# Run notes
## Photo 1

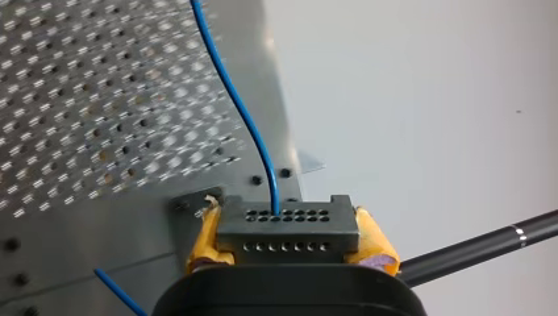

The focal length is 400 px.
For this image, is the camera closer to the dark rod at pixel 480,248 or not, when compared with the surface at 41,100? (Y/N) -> N
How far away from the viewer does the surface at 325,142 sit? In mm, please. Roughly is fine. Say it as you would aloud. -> four hundred ten millimetres
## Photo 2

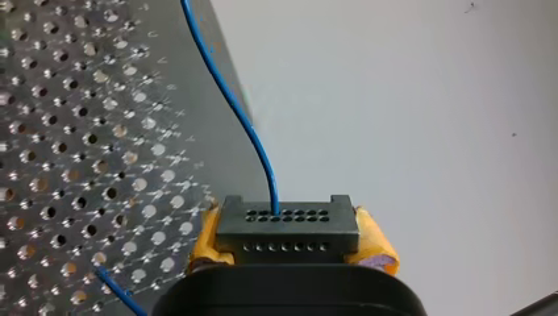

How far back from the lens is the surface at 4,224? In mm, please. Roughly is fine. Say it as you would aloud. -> two hundred fifty-six millimetres
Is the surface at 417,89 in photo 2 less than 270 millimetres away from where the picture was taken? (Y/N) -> N
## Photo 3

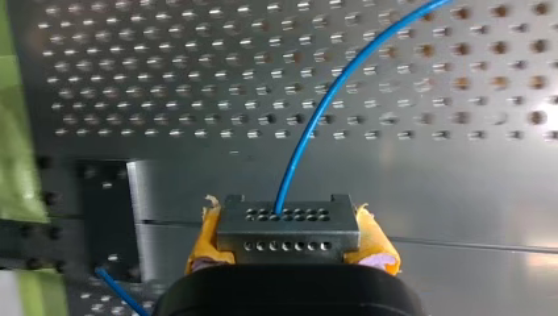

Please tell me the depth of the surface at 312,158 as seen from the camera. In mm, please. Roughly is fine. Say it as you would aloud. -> two hundred sixty-four millimetres
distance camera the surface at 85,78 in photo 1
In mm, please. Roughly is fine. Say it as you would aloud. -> three hundred forty-three millimetres
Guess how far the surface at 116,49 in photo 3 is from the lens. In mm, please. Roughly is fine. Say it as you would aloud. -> two hundred eighty-five millimetres
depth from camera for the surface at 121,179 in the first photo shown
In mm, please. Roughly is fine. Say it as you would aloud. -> three hundred fifty-three millimetres
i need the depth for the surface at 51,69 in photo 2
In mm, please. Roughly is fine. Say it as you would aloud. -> two hundred sixty-nine millimetres
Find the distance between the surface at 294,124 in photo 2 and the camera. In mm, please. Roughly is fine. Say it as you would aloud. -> three hundred twenty millimetres
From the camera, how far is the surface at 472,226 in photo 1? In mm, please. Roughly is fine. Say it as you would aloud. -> four hundred seventy-three millimetres
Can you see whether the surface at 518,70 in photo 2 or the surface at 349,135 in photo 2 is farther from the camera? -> the surface at 518,70 in photo 2
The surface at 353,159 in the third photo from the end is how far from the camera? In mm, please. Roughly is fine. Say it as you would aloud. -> four hundred nineteen millimetres
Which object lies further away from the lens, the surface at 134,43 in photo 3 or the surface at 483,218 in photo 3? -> the surface at 134,43 in photo 3
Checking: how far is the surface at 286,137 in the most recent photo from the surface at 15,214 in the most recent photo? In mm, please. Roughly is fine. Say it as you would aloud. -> two hundred forty-nine millimetres
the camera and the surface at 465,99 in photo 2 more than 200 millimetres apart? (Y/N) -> Y
